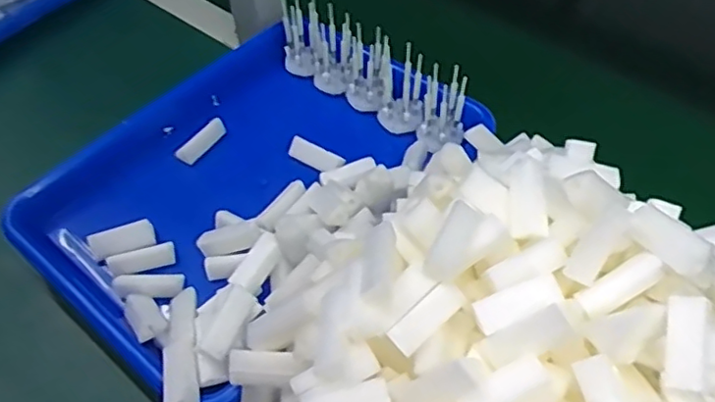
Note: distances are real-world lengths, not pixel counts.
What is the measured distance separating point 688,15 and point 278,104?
1123mm

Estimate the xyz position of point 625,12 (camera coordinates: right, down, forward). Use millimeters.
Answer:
(603, -426, 1391)

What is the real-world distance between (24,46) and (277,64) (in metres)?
0.320

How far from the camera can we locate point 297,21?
0.573 meters

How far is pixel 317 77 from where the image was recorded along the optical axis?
0.581 metres

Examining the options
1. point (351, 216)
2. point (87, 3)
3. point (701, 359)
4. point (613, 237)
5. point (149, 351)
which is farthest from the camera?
point (87, 3)

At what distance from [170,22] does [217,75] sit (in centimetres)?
22.5

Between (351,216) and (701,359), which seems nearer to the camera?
(701,359)

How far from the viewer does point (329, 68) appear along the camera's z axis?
1.855 ft

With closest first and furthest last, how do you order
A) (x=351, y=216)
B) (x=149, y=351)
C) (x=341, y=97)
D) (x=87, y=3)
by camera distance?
(x=149, y=351) → (x=351, y=216) → (x=341, y=97) → (x=87, y=3)

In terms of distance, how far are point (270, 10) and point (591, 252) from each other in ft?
1.586

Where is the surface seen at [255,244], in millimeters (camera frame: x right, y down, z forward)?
(-73, 31, 441)

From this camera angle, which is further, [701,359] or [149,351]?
[149,351]

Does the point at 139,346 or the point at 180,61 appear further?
the point at 180,61

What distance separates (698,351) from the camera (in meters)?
0.293

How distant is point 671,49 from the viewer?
55.94 inches

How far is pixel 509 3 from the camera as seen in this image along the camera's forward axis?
1921 millimetres

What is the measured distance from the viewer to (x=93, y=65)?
0.739m

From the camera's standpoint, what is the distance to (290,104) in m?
0.601

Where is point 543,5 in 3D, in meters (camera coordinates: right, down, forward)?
(0.536, -0.565, 1.778)

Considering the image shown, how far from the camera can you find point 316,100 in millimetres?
593

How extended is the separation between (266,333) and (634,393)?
0.198 metres

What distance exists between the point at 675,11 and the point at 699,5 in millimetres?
49
